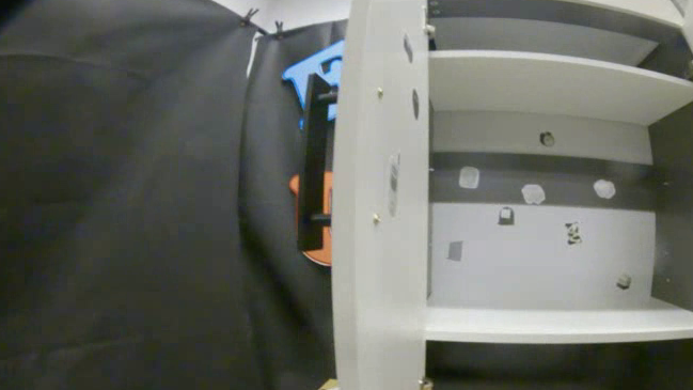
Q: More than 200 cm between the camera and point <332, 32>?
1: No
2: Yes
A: 1
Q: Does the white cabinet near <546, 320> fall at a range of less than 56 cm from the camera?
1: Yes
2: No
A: 1
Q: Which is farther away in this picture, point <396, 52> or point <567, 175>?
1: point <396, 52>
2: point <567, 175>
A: 2
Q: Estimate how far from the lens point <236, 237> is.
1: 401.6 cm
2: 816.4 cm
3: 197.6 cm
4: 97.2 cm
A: 4
